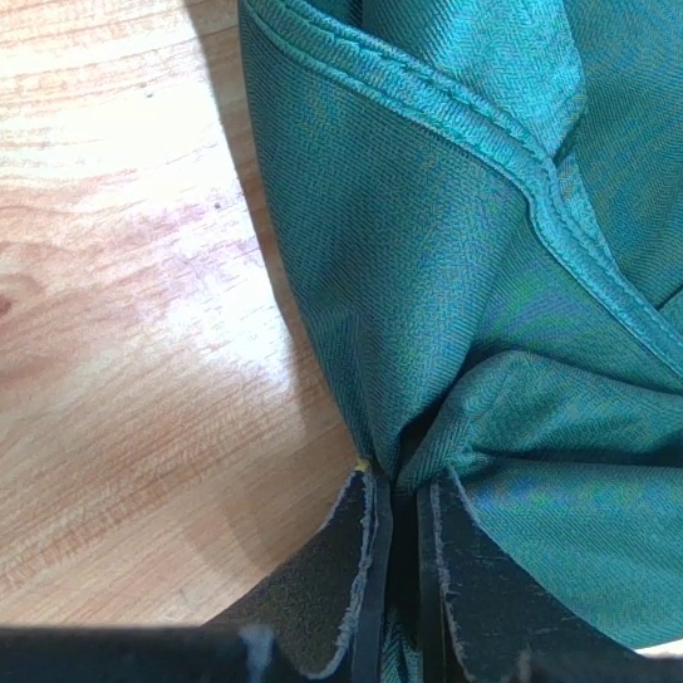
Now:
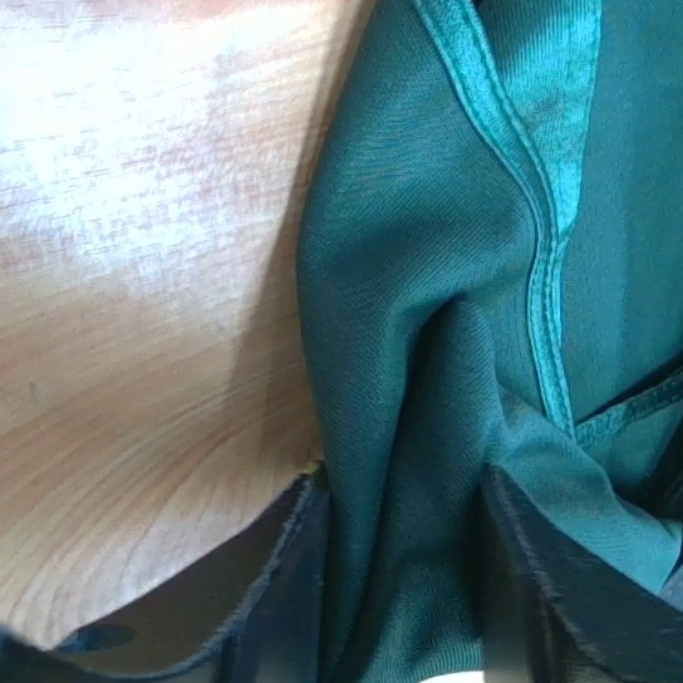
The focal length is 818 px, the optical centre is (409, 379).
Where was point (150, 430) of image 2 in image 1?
hidden
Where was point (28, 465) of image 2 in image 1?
hidden
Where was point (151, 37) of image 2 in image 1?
[210, 301]
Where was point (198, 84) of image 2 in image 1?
[260, 321]
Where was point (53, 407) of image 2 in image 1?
[201, 602]
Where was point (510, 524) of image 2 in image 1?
on the gripper
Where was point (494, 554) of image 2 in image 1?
on the gripper
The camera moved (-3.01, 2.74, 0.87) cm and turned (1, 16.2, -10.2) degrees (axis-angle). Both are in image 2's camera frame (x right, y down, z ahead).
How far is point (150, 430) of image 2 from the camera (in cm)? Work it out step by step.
In image 1: hidden, so can't triangulate
Depth: about 13.0 cm
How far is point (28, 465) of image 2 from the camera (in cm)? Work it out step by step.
In image 1: hidden, so can't triangulate
Depth: about 11.9 cm
